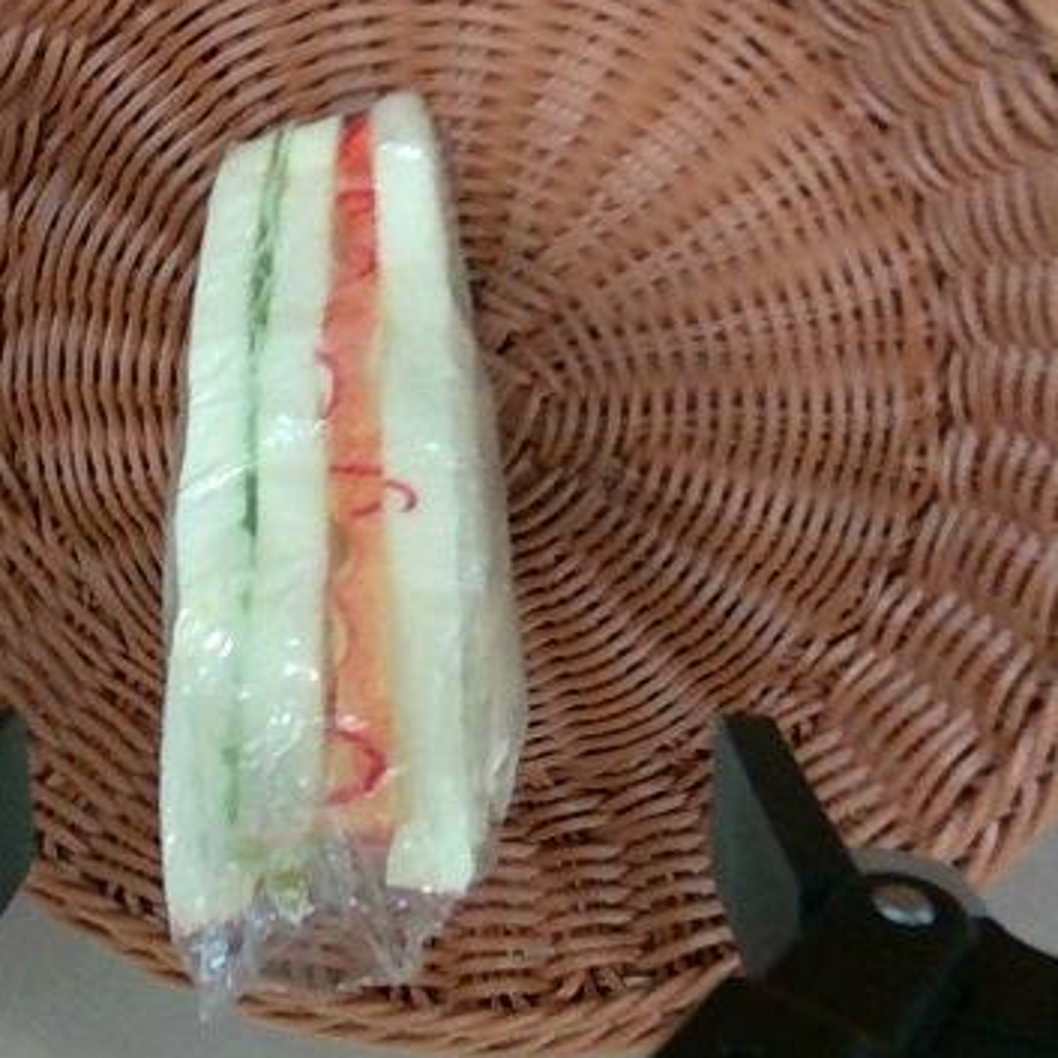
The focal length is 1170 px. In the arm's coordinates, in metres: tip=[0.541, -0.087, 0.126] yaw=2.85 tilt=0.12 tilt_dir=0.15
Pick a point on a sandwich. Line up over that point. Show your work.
Sandwich: at (334, 540)
Going straight down, the gripper lands at: (397, 682)
Gap right in the image ≈ -0.012 m
Gap up in the image ≈ 0.016 m
Image right, in the arm's axes = (cos(yaw), sin(yaw)) = (cos(2.85), sin(2.85)) = (-0.958, 0.287)
Image up, in the arm's axes = (-sin(yaw), cos(yaw)) = (-0.287, -0.958)
Move = gap right · image right + gap up · image up = -0.012 · (-0.958, 0.287) + 0.016 · (-0.287, -0.958) = (0.007, -0.019) m
Target = tip + move = (0.541, -0.087) + (0.007, -0.019) = (0.548, -0.106) m
Distance to move = √(0.007² + (-0.019)²) = 0.02025 m
Lined up already (within 0.02 m)? 0.02025 ≥ 0.02, so no
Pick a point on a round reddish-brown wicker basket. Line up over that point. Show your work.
Round reddish-brown wicker basket: at (909, 166)
Going straight down, the gripper lands at: (397, 682)
Gap right in the image ≈ 0.095 m
Gap up in the image ≈ 0.071 m
Image right, in the arm's axes = (cos(yaw), sin(yaw)) = (cos(2.85), sin(2.85)) = (-0.958, 0.287)
Image up, in the arm's axes = (-sin(yaw), cos(yaw)) = (-0.287, -0.958)
Move = gap right · image right + gap up · image up = 0.095 · (-0.958, 0.287) + 0.071 · (-0.287, -0.958) = (-0.111, -0.041) m
Target = tip + move = (0.541, -0.087) + (-0.111, -0.041) = (0.430, -0.128) m
Distance to move = √((-0.111)² + (-0.041)²) = 0.118 m
Lined up already (within 0.02 m)? 0.118 ≥ 0.02, so no
